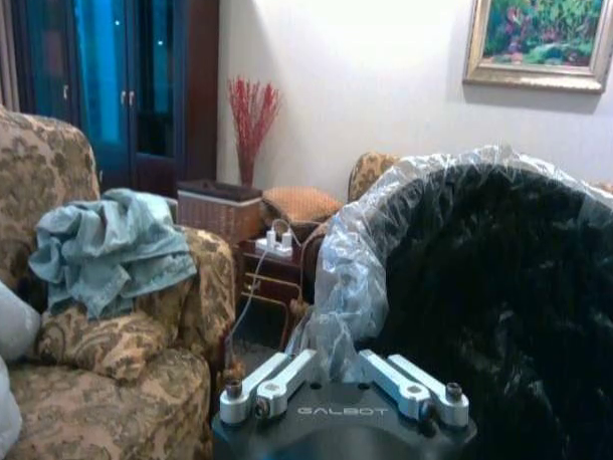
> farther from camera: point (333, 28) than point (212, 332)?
yes
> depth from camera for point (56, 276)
3.3 ft
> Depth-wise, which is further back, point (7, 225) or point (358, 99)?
point (358, 99)
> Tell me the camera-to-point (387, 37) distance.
7.3 ft
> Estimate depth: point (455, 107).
7.1 ft
